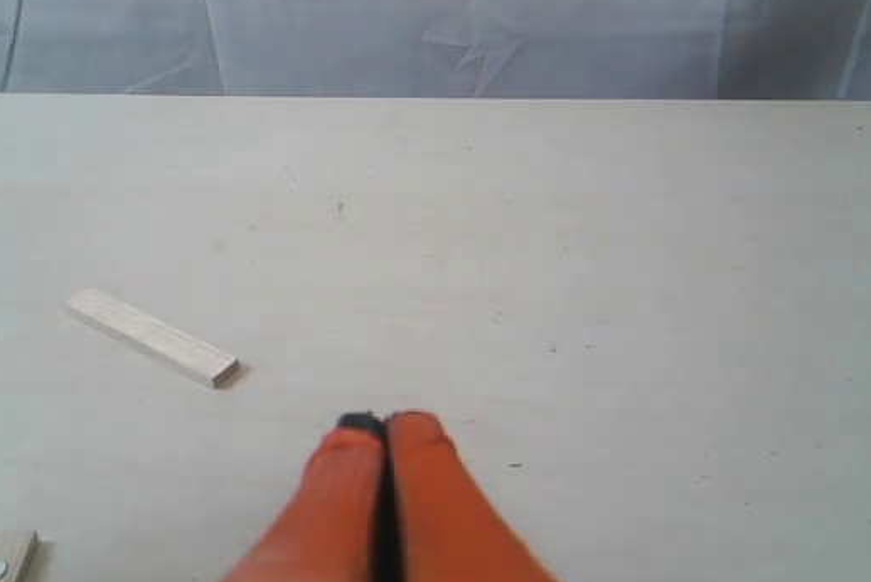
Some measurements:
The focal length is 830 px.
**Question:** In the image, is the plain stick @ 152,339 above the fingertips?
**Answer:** yes

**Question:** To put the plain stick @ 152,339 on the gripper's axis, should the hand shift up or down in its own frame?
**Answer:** down

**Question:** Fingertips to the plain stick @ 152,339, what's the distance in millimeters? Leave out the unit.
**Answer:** 315

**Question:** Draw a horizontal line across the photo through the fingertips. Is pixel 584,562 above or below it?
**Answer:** below

